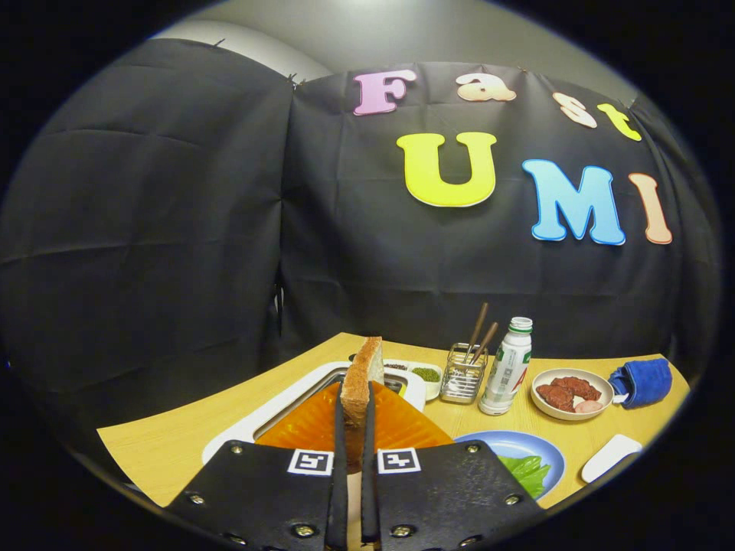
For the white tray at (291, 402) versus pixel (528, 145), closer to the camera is the white tray at (291, 402).
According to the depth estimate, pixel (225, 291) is sixty-five centimetres from the camera.
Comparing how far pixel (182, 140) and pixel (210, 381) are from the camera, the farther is pixel (210, 381).
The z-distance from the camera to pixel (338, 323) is seventy-nine centimetres.
